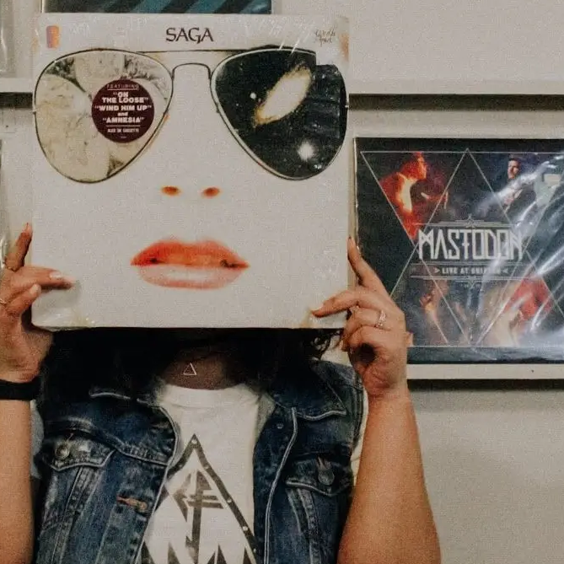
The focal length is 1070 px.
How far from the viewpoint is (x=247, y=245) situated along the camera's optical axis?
3.53ft

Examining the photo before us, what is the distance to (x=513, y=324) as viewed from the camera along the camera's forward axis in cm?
179

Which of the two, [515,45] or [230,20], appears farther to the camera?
[515,45]

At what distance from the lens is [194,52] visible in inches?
41.4

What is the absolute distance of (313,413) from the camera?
121 centimetres

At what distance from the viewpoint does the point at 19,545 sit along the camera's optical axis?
1.11 m

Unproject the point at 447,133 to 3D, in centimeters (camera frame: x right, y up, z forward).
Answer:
(28, 25, 182)

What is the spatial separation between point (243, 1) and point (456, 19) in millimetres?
367

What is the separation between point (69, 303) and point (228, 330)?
0.21 m

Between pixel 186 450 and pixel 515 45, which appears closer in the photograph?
pixel 186 450

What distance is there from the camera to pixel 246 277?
3.54 ft

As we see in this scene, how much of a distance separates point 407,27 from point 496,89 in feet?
0.63

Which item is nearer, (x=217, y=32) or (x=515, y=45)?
(x=217, y=32)

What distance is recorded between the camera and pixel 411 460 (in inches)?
45.2

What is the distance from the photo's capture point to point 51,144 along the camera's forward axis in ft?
3.40

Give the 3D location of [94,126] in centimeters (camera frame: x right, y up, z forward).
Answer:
(-18, 15, 104)

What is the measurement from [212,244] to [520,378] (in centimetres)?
84

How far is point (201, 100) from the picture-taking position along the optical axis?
1.06 m

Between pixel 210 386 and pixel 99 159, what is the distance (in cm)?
30

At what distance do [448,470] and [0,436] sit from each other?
2.99 ft

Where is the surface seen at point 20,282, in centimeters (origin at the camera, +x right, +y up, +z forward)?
(-26, 0, 106)
